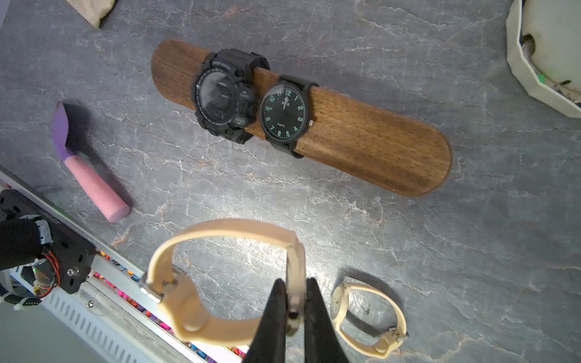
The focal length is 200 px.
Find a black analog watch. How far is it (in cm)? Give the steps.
Pixel: (283, 116)
Endpoints: (260, 107), (312, 121)
Apparent span = √((312 − 260)² + (121 − 107)²) = 54 px
Real span ≈ 4.0 cm
Depth = focal length × real span ÷ apparent span = 200 × 4.0 ÷ 54 = 14.8 cm
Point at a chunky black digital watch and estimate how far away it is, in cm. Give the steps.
Pixel: (219, 101)
Endpoints: (192, 84), (256, 100)
Apparent span = √((256 − 192)² + (100 − 84)²) = 66 px
Real span ≈ 5.2 cm
Depth = focal length × real span ÷ apparent span = 200 × 5.2 ÷ 66 = 15.8 cm
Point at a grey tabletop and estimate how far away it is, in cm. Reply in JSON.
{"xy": [471, 252], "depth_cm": 20.4}
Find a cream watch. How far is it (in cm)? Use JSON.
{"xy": [338, 302], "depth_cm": 20.7}
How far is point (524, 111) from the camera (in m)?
0.199
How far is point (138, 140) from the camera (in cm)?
28.6
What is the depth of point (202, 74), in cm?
15.3
